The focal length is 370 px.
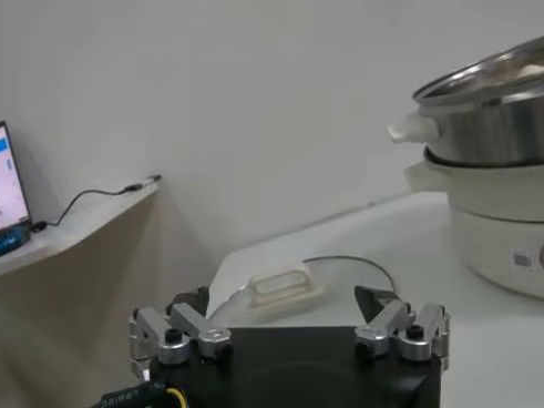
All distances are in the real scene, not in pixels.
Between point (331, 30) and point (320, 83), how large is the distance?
95 millimetres

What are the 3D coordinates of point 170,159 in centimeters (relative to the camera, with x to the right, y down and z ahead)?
(-21.9, -9.6, 77.7)

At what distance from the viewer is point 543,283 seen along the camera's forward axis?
1.096ft

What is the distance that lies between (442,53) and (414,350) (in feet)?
2.161

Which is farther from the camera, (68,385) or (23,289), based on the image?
(68,385)

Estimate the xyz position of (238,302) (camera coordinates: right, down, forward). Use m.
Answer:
(-0.053, 0.156, 0.575)

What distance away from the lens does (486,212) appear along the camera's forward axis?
1.160ft

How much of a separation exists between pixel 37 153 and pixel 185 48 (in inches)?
16.55

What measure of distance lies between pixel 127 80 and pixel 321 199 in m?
0.468

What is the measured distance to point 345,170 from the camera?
747mm

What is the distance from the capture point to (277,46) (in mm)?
689

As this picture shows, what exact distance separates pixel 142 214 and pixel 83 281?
253 mm

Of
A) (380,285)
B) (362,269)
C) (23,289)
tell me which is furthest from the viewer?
(23,289)

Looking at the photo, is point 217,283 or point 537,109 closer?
point 537,109

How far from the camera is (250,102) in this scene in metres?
0.725

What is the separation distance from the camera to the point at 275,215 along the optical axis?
792 mm

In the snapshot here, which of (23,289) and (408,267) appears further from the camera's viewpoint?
(23,289)

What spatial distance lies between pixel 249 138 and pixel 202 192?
0.523 feet

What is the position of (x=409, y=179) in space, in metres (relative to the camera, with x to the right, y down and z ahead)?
(0.159, -0.029, 0.425)

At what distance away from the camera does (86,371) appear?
98.1 centimetres

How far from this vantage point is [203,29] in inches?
27.30

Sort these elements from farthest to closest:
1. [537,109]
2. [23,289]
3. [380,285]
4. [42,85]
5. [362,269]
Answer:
[23,289], [42,85], [362,269], [380,285], [537,109]

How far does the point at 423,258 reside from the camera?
50.7 centimetres
